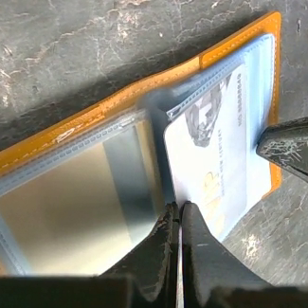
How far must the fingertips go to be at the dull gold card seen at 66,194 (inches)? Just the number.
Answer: 2
